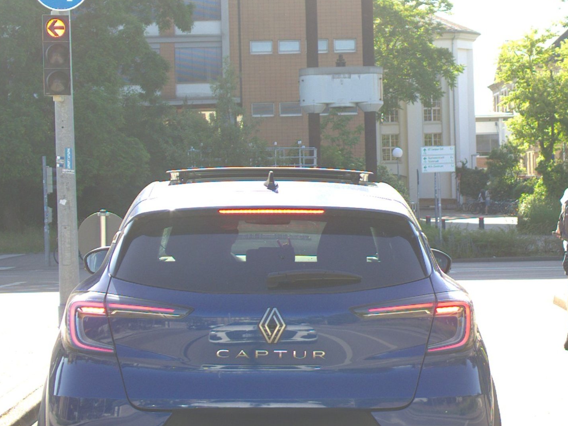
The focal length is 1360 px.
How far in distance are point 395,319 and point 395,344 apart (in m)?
0.10

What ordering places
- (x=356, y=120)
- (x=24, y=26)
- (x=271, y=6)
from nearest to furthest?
(x=24, y=26)
(x=356, y=120)
(x=271, y=6)

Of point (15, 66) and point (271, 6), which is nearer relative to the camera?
point (15, 66)

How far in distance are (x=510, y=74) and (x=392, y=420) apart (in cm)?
7536

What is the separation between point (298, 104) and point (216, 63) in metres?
5.35

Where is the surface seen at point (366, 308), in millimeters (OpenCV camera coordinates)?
(301, 344, 4953)

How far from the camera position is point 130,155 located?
53.6m

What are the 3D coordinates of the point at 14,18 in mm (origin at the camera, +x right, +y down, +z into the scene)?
(-9896, -7099, 50365)

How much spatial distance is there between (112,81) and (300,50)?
2697 cm

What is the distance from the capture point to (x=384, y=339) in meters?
4.91

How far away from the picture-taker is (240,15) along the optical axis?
7935 centimetres

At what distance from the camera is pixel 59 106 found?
53.2 meters

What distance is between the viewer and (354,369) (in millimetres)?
4905

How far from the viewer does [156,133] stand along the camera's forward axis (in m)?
61.5

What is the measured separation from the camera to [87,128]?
52.7 m

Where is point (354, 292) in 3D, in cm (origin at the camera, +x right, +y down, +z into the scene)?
(25, 29, 495)

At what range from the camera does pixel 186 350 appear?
16.0 ft

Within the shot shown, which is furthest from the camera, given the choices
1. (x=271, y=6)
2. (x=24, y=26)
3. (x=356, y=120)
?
(x=271, y=6)

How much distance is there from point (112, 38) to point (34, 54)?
3.94 metres

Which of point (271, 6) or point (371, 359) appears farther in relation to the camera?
point (271, 6)

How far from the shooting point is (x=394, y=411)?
485 centimetres

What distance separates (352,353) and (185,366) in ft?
1.96

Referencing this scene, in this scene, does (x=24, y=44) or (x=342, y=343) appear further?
(x=24, y=44)
